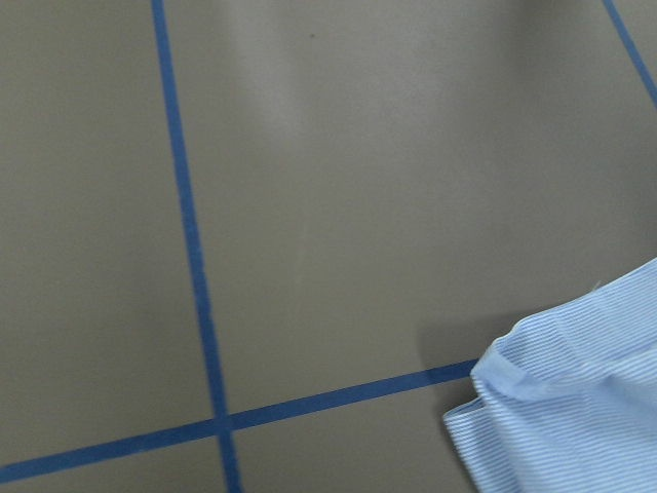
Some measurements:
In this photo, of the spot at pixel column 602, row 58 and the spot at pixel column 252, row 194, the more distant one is the spot at pixel column 602, row 58.
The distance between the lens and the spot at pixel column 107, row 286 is 0.32 meters.
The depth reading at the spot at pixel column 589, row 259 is 0.35 meters.
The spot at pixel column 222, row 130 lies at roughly 0.36 meters from the camera.
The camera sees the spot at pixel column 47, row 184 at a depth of 0.34 meters.
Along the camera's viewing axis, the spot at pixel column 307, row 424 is 0.30 meters out.
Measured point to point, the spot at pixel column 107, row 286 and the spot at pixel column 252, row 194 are 0.12 meters apart.
